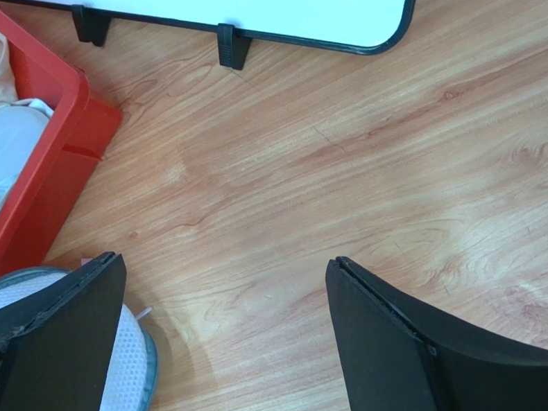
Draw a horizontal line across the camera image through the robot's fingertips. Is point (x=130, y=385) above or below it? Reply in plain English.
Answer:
Point (x=130, y=385) appears below the robot's fingertips in the camera image.
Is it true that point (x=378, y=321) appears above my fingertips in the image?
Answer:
No.
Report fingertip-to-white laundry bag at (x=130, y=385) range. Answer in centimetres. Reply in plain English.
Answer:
Straight-line range from the fingertips to the white laundry bag at (x=130, y=385): 21.9 centimeters.
